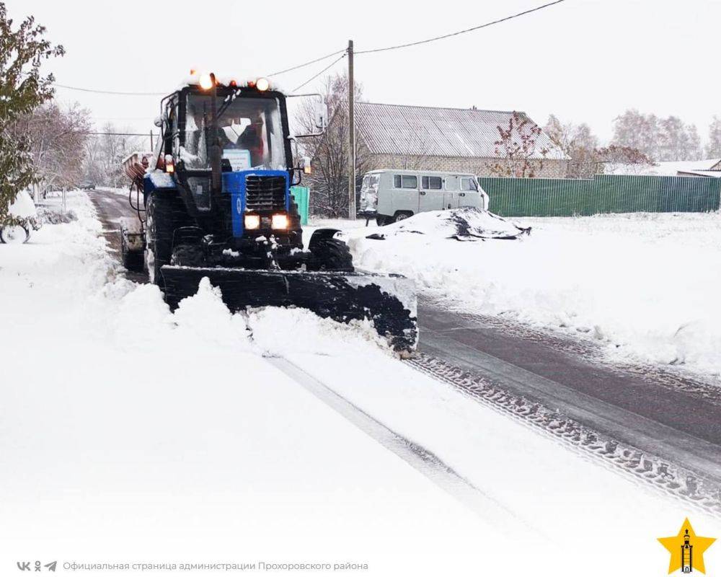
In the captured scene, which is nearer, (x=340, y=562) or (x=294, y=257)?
(x=340, y=562)

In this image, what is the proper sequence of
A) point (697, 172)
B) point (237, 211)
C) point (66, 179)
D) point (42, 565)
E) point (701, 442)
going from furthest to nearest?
point (697, 172)
point (66, 179)
point (237, 211)
point (701, 442)
point (42, 565)

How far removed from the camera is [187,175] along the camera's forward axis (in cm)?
722

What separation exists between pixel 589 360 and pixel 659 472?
2.35 m

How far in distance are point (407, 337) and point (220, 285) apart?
1704 mm

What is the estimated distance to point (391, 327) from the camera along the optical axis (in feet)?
18.9

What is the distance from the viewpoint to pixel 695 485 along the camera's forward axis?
3256 millimetres

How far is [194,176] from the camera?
7.24 metres

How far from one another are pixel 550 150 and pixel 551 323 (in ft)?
120

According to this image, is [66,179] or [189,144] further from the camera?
[66,179]

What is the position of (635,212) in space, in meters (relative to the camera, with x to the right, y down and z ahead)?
(13.73, -3.80, 32.66)

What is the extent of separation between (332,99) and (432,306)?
96.5 ft

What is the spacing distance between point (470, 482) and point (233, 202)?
4.60m

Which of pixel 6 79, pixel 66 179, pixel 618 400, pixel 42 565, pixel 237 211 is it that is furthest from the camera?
pixel 66 179

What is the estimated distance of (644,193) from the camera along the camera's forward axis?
32.8m

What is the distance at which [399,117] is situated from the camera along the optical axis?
40.2 meters

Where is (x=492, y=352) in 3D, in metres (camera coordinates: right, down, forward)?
(1.19, 0.57, 5.88)

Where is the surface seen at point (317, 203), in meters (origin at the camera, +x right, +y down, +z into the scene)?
(-1.94, -3.87, 29.66)

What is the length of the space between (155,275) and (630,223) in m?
21.1

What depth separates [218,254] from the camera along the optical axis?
698 centimetres

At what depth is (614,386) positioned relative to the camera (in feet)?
16.2

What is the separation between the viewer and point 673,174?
7081 centimetres

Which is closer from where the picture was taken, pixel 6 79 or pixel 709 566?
pixel 709 566
